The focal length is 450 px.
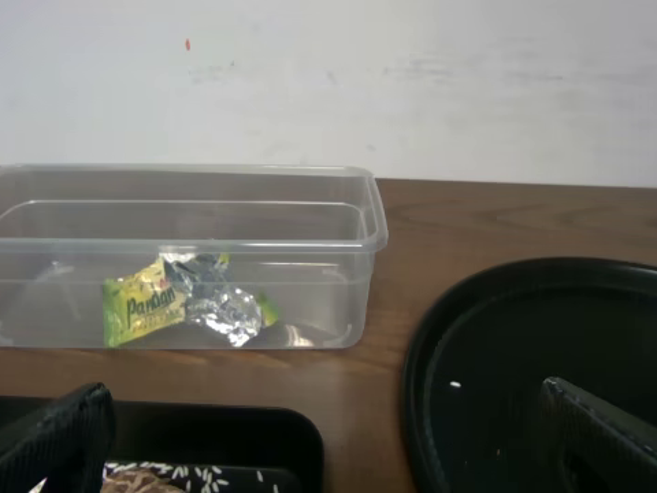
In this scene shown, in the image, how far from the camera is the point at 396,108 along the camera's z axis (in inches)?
22.37

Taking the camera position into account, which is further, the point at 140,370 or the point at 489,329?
the point at 489,329

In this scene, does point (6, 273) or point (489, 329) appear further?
point (489, 329)

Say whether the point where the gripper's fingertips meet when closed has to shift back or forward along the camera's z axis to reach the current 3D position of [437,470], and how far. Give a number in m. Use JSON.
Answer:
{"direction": "forward", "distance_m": 0.153}

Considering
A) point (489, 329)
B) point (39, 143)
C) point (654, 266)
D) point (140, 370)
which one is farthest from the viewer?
point (39, 143)

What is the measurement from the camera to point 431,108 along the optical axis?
0.567 m

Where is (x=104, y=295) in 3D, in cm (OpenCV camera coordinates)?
(-15.0, 3.3, 29.6)

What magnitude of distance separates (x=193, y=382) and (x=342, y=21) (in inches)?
16.96

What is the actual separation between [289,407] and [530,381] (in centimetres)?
16.7

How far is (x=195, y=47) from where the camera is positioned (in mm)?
537

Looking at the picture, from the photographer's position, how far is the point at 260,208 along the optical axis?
15.67 inches

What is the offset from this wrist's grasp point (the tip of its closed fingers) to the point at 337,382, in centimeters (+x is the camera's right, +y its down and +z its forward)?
(0.8, 6.0, 21.1)

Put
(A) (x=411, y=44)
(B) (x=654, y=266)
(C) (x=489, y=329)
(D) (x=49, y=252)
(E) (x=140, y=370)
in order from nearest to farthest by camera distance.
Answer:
(D) (x=49, y=252) < (E) (x=140, y=370) < (C) (x=489, y=329) < (B) (x=654, y=266) < (A) (x=411, y=44)

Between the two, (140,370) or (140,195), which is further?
(140,195)

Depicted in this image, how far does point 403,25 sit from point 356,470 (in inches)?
18.69

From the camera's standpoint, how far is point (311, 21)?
52.0cm

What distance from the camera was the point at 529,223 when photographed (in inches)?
20.15

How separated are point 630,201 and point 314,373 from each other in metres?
0.493

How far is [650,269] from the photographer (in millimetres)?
396

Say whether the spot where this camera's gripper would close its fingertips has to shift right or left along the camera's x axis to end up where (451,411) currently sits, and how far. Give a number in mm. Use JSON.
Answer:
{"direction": "right", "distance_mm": 80}

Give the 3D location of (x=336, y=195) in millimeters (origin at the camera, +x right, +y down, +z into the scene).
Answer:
(6, -45, 391)

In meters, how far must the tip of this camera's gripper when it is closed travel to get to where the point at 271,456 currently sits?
0.177

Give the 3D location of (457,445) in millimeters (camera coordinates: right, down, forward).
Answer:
(77, 119, 263)

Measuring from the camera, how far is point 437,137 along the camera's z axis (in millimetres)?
585

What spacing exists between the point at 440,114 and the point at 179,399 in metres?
0.456

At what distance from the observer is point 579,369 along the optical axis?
318 millimetres

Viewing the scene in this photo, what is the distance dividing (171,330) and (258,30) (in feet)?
1.246
